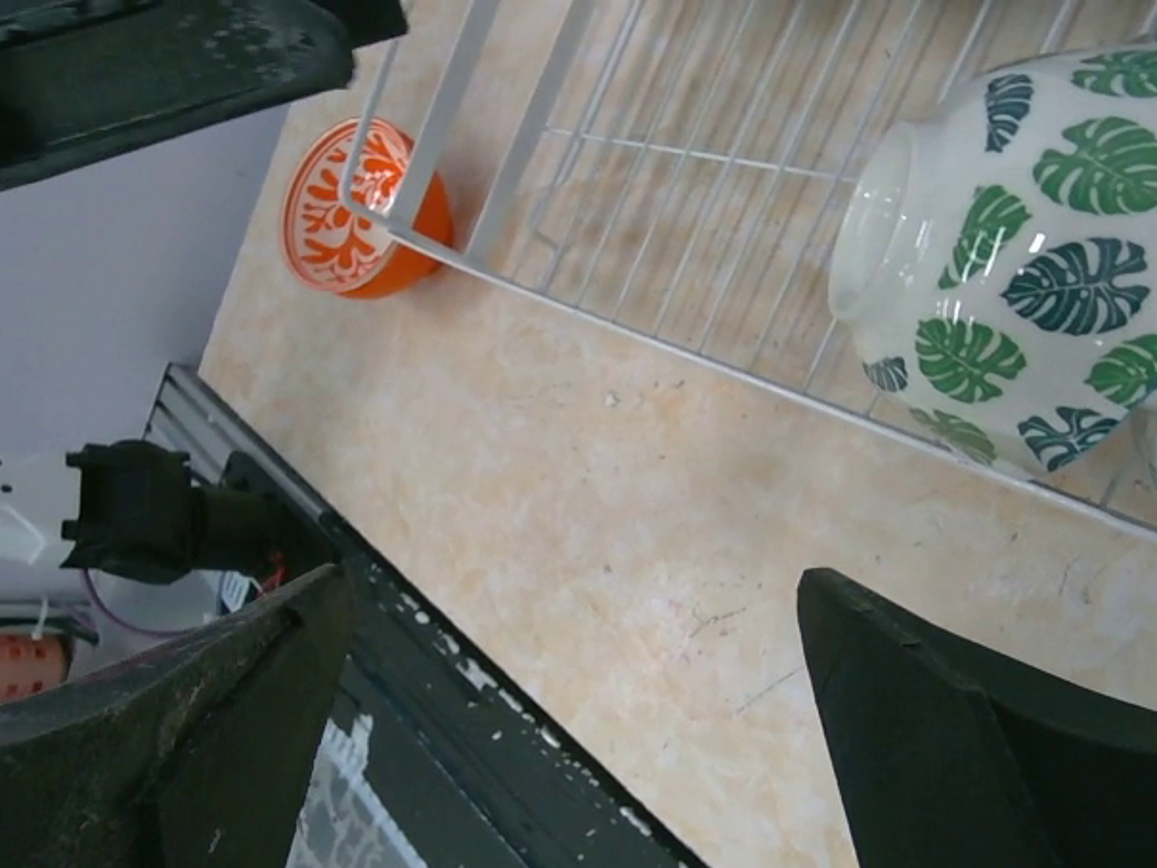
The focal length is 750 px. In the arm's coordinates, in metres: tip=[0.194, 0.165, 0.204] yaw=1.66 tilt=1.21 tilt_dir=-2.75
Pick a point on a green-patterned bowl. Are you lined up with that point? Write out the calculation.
Green-patterned bowl: pixel (1020, 262)
Where the gripper would land, going straight down: (886, 602)
Gap right in the image ≈ 0.077 m
Gap up in the image ≈ 0.066 m
Image right, in the arm's axes = (cos(yaw), sin(yaw)) = (cos(1.66), sin(1.66)) = (-0.089, 0.996)
Image up, in the arm's axes = (-sin(yaw), cos(yaw)) = (-0.996, -0.089)
Move = gap right · image right + gap up · image up = 0.077 · (-0.089, 0.996) + 0.066 · (-0.996, -0.089) = (-0.073, 0.071) m
Target = tip + move = (0.194, 0.165) + (-0.073, 0.071) = (0.121, 0.236) m
Length of the move = √((-0.073)² + 0.071²) = 0.102 m
Lined up (within 0.02 m)? 0.102 ≥ 0.02, so no
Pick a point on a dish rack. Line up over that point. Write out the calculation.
Dish rack: pixel (662, 199)
Where the gripper would land, going straight down: (886, 602)
Gap right in the image ≈ -0.097 m
Gap up in the image ≈ 0.217 m
Image right, in the arm's axes = (cos(yaw), sin(yaw)) = (cos(1.66), sin(1.66)) = (-0.089, 0.996)
Image up, in the arm's axes = (-sin(yaw), cos(yaw)) = (-0.996, -0.089)
Move = gap right · image right + gap up · image up = -0.097 · (-0.089, 0.996) + 0.217 · (-0.996, -0.089) = (-0.207, -0.116) m
Target = tip + move = (0.194, 0.165) + (-0.207, -0.116) = (-0.013, 0.049) m
Length of the move = √((-0.207)² + (-0.116)²) = 0.237 m
Lined up to begin with (within 0.02 m)? 0.237 ≥ 0.02, so no
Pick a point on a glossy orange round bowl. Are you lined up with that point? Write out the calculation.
Glossy orange round bowl: pixel (339, 253)
Where the gripper would land, going straight down: (886, 602)
Gap right in the image ≈ -0.335 m
Gap up in the image ≈ 0.246 m
Image right, in the arm's axes = (cos(yaw), sin(yaw)) = (cos(1.66), sin(1.66)) = (-0.089, 0.996)
Image up, in the arm's axes = (-sin(yaw), cos(yaw)) = (-0.996, -0.089)
Move = gap right · image right + gap up · image up = -0.335 · (-0.089, 0.996) + 0.246 · (-0.996, -0.089) = (-0.215, -0.356) m
Target = tip + move = (0.194, 0.165) + (-0.215, -0.356) = (-0.021, -0.191) m
Length of the move = √((-0.215)² + (-0.356)²) = 0.416 m
Lined up (within 0.02 m)? 0.416 ≥ 0.02, so no
